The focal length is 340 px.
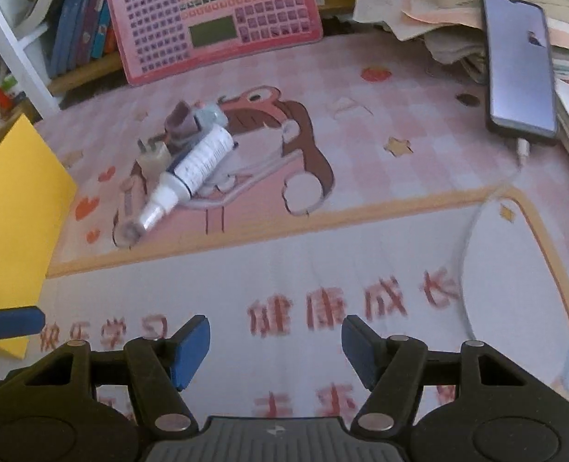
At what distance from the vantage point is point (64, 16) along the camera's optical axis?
0.459 m

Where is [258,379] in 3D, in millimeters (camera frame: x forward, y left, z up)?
(195, 15, -89)

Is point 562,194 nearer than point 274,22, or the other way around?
point 562,194

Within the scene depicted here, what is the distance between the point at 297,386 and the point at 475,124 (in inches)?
11.15

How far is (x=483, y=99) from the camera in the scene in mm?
312

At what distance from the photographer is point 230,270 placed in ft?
0.807

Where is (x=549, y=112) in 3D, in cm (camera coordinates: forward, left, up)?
(23.5, -24.6, 11.1)

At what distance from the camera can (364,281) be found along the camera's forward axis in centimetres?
22.1

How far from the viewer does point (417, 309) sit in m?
0.202

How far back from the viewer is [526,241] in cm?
21.0

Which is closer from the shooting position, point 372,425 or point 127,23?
point 372,425

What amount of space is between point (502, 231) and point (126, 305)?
0.952 feet

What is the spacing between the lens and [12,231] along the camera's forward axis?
0.798 feet

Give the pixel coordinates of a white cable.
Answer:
[463, 261]

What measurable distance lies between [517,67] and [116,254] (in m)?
0.408

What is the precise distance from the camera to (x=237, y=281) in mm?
240

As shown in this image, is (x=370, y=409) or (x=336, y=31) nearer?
(x=370, y=409)

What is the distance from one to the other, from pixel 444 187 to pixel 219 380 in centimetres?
21.7

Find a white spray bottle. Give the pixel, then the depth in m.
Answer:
(188, 173), 0.281 m
